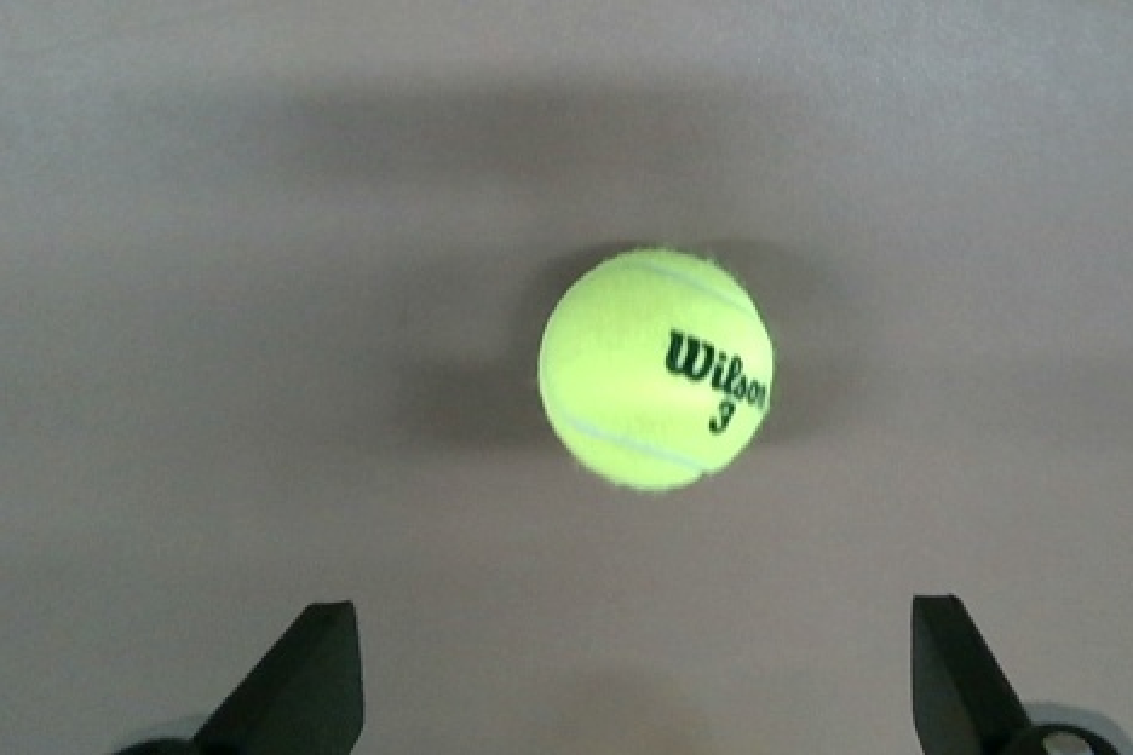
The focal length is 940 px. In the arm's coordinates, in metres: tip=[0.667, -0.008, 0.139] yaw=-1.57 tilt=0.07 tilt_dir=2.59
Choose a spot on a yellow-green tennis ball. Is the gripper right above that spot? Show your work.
Yellow-green tennis ball: at (657, 349)
Spot straight below the gripper: (666, 442)
Gap right in the picture ≈ -0.002 m
Gap up in the picture ≈ 0.025 m
Picture right, in the arm's axes = (cos(yaw), sin(yaw)) = (cos(-1.57), sin(-1.57)) = (0.001, -1.000)
Picture up, in the arm's axes = (-sin(yaw), cos(yaw)) = (1.000, 0.001)
Move = gap right × picture right + gap up × picture up = -0.002 × (0.001, -1.000) + 0.025 × (1.000, 0.001) = (0.025, 0.002) m
Target = tip + move = (0.667, -0.008) + (0.025, 0.002) = (0.692, -0.006) m
Distance to move = √(0.025² + 0.002²) = 0.025 m
Lined up (within 0.02 m)? 0.025 ≥ 0.02, so no
